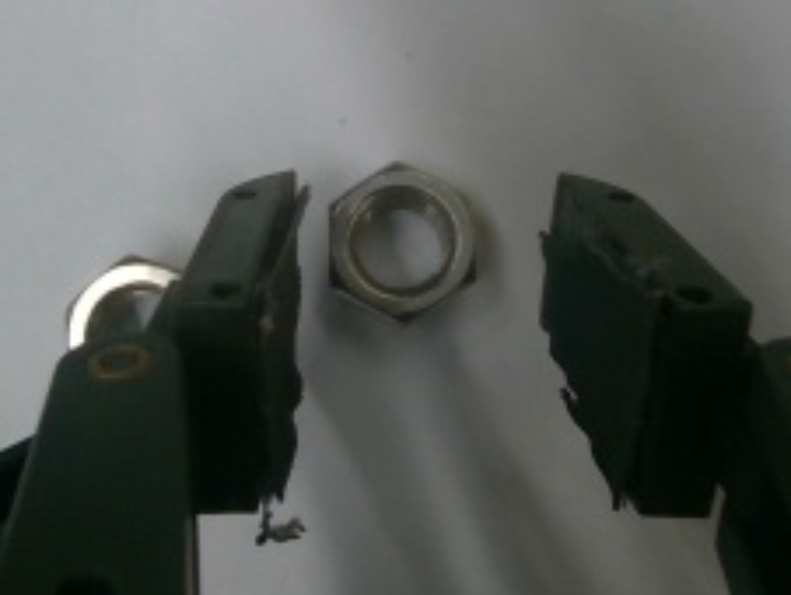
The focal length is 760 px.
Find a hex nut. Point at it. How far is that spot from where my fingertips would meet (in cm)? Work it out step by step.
Where the fingertips would meet: at (408, 253), depth ≈ 11.2 cm
Hex nut: at (397, 187), depth ≈ 11.1 cm
Ahead = object depth - fingertip depth = 11.1 - 11.2 = -0.1 cm
Right of the fingertips ≈ -0.2 cm
Down from the fingertips ≈ -1.0 cm
Total distance = √(ahead² + right² + down²) = √((-0.1)² + (-0.2)² + (-1.0)²) = 1.0 cm
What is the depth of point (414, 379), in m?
0.114
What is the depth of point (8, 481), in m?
0.067
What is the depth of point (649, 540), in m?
0.109
